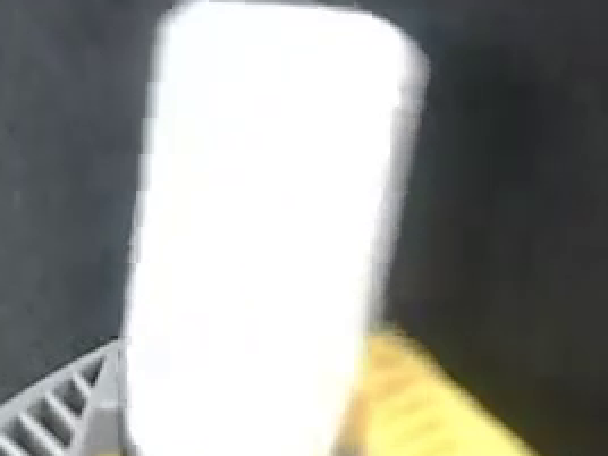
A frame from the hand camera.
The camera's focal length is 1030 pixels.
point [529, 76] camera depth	4.7 inches.
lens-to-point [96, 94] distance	4.8 inches.
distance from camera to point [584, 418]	5.0 inches.
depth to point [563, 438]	5.0 inches.
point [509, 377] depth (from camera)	5.0 inches.
